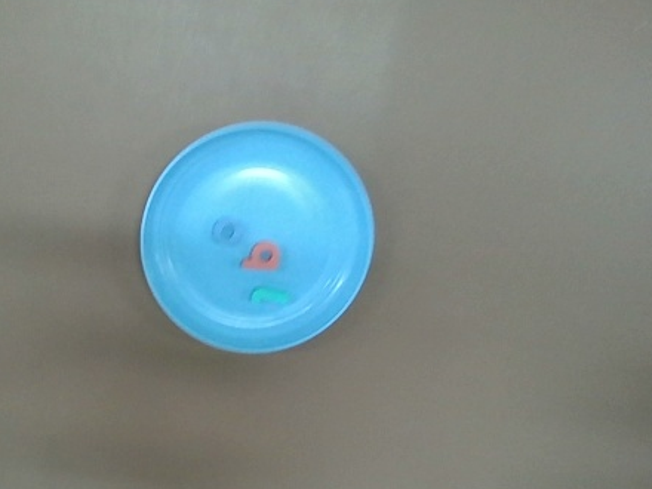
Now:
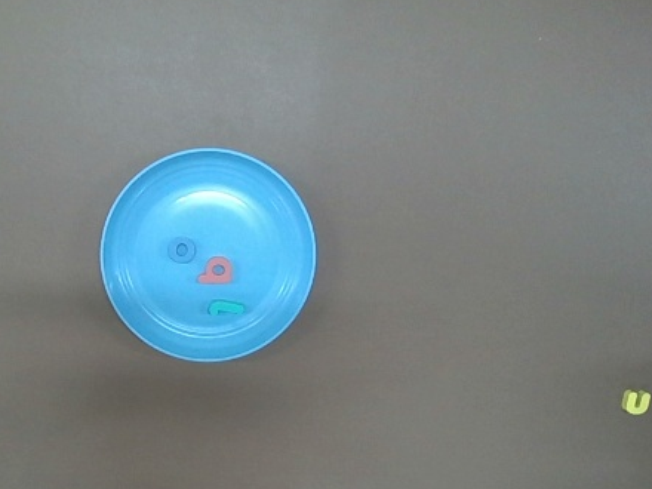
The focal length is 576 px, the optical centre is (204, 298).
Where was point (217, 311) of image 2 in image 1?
[259, 299]
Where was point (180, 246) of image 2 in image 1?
[226, 227]
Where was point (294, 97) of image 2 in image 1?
[364, 72]
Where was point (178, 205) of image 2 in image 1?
[228, 181]
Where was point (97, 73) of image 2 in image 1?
[150, 28]
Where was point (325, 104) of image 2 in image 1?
[397, 83]
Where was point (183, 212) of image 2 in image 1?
[232, 190]
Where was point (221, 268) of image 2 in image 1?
[268, 254]
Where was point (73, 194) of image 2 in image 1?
[114, 162]
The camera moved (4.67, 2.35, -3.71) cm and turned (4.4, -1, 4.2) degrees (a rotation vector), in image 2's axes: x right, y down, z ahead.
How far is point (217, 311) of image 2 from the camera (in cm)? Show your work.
In image 1: (259, 299)
Lens distortion: small
With the camera's turn undone = (259, 299) rotated by (-4.4, 1, -4.2) degrees = (271, 339)
Disparity in x = 271 − 217 = 54 px
Pixels from centre = 271 − 204 = 67 px
Depth = (focal length × move right − pixels from centre × move ahead) / disparity = (576 × 4.67 − 67 × (-3.71)) / 54 = (2689.92 − (-248.57)) / 54 = 2938.49 / 54 = 54.4 cm
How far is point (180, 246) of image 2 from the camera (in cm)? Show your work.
In image 1: (226, 227)
Lens distortion: small
With the camera's turn undone = (226, 227) rotated by (-4.4, 1, -4.2) degrees = (232, 270)
Disparity in x = 232 − 180 = 52 px
Pixels from centre = 232 − 204 = 28 px
Depth = (focal length × move right − pixels from centre × move ahead) / disparity = (576 × 4.67 − 28 × (-3.71)) / 52 = (2689.92 − (-103.88)) / 52 = 2793.8 / 52 = 53.7 cm
